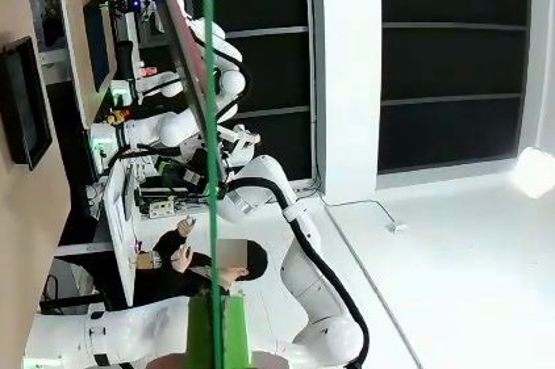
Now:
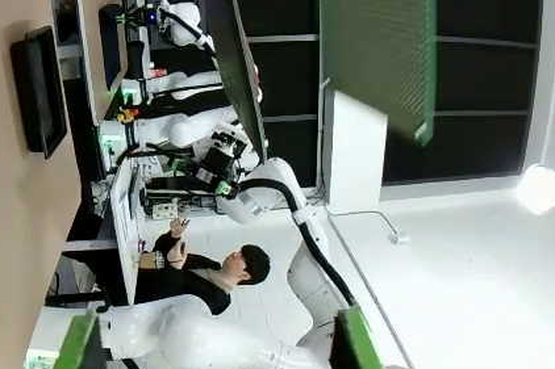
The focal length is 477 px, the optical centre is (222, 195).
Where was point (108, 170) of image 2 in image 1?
[100, 172]
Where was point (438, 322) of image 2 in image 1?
[439, 309]
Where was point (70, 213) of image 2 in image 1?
[59, 221]
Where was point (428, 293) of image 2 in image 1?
[427, 280]
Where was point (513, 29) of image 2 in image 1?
[504, 12]
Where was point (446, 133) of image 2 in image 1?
[441, 119]
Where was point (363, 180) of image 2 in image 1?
[358, 170]
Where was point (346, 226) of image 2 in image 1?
[343, 216]
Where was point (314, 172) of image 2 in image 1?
[309, 164]
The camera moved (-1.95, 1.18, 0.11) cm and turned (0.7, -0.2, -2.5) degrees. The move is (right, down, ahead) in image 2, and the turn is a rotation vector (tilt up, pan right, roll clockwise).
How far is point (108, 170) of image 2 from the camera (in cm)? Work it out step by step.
Same point in image 1: (100, 172)
Lens distortion: small
Without the rotation = (100, 172) rotated by (-0.7, 0.2, 2.5) degrees = (103, 173)
Parallax in x = 103 − 108 = -5 px, too small to triangulate
Estimated depth ≈ 197.6 cm
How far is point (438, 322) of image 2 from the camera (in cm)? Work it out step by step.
Same point in image 1: (439, 309)
Lens distortion: too large to triangulate
Estimated depth ≈ 368.0 cm
